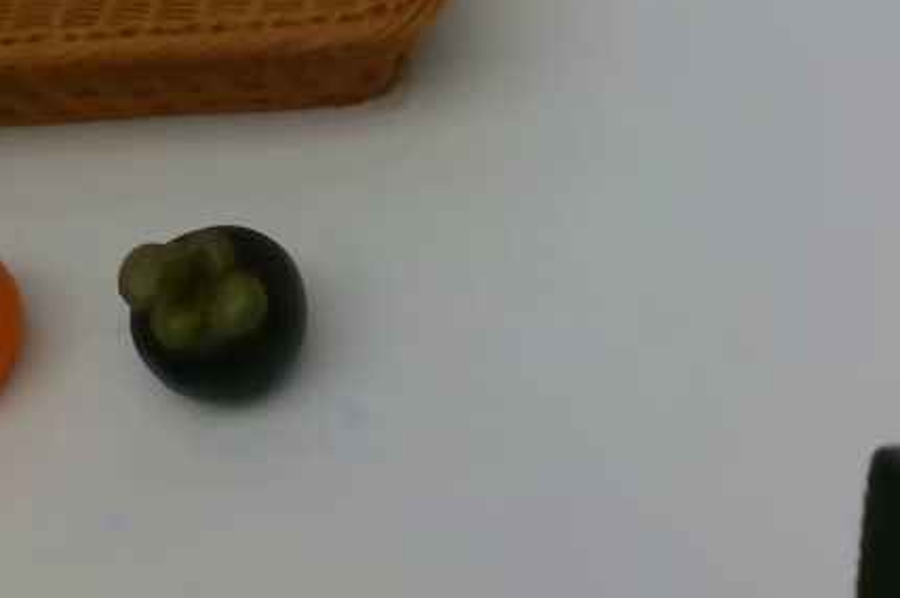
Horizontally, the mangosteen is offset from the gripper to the left.
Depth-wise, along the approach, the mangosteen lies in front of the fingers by 27.6 cm.
